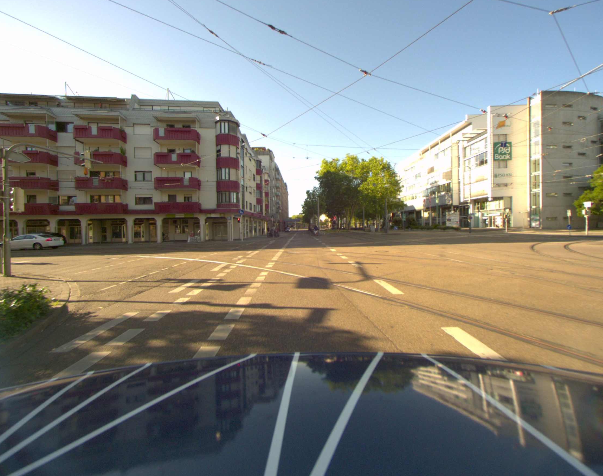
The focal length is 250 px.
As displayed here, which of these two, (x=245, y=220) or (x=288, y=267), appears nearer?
(x=288, y=267)

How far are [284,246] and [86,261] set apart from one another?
1248cm

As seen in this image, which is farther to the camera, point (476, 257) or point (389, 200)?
point (389, 200)

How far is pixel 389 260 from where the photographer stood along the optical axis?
40.9 feet

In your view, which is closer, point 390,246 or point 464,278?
point 464,278

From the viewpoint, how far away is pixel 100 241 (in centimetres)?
2811

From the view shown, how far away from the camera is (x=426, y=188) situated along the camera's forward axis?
78161 millimetres

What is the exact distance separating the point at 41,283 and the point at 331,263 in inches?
431

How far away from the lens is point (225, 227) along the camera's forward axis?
1360 inches

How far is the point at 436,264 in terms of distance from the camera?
36.2 feet

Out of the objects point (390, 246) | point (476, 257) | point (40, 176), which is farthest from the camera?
point (40, 176)

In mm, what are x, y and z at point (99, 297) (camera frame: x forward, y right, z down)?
(6514, -5349, 1583)

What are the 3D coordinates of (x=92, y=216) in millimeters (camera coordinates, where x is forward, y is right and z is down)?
(27926, -24066, -2520)

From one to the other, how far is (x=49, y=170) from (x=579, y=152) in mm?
84174

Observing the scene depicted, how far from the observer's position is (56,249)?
2338cm

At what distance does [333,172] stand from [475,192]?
33475mm

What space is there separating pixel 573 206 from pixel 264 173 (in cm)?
5953

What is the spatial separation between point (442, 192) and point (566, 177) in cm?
2553

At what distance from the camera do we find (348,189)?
6577 cm

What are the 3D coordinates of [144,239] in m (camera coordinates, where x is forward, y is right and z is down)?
(32.33, -20.75, 0.19)

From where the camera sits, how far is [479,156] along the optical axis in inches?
2131

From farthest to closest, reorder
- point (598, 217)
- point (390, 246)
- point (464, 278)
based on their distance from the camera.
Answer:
point (598, 217) → point (390, 246) → point (464, 278)

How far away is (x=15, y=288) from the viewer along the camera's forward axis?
296 inches
